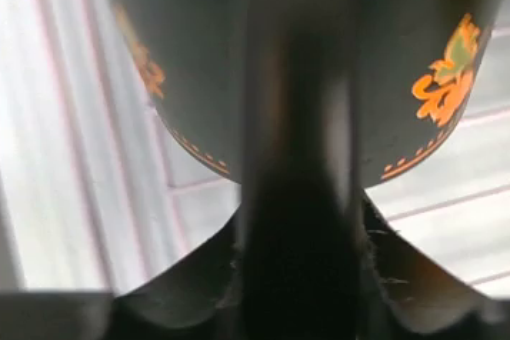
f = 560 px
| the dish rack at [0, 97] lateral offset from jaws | left by 11.5 centimetres |
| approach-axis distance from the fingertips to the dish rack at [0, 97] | 6.0 centimetres |
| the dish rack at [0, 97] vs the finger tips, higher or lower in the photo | higher |
